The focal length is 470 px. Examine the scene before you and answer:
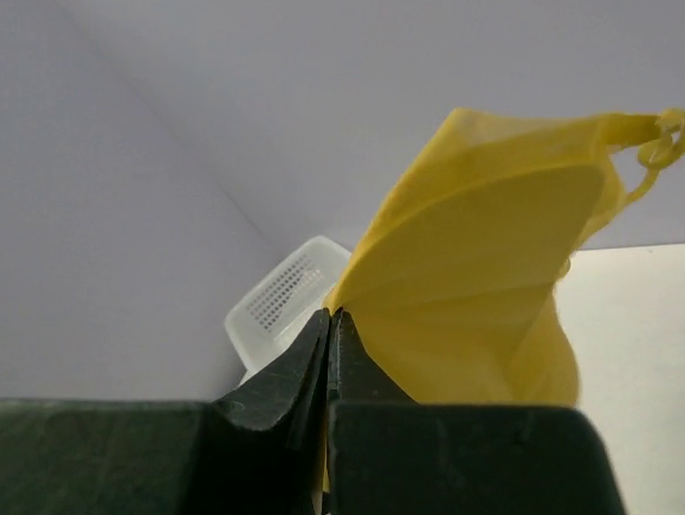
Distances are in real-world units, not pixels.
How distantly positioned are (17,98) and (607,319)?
914 mm

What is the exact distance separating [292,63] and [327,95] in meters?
0.065

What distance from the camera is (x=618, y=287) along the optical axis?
2.074 feet

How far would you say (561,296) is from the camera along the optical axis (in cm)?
67.0

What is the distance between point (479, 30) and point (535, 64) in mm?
76

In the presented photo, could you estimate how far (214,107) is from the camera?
802mm

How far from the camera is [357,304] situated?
153 mm

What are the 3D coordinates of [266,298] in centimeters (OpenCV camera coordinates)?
(-15.3, 8.4, 94.6)

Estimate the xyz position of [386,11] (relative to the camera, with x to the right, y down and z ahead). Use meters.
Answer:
(0.053, -0.296, 0.559)

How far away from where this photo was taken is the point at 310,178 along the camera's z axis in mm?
840

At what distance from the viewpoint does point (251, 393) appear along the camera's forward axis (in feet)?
0.271

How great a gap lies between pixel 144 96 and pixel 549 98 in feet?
2.253

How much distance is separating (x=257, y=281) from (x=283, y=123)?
39.4cm

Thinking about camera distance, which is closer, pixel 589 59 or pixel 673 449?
pixel 673 449

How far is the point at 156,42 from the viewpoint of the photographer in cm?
74.4

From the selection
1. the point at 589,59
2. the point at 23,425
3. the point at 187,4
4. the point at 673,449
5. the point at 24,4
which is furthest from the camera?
the point at 24,4

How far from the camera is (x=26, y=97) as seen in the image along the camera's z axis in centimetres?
72.1

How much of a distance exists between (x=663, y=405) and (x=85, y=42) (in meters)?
0.998

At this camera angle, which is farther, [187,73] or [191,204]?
[191,204]

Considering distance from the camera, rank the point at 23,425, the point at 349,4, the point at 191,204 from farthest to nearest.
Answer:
the point at 191,204 → the point at 349,4 → the point at 23,425

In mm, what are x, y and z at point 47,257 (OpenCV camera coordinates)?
(-457, 0, 721)

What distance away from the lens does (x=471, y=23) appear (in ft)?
1.737

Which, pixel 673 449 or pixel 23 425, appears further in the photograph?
pixel 673 449
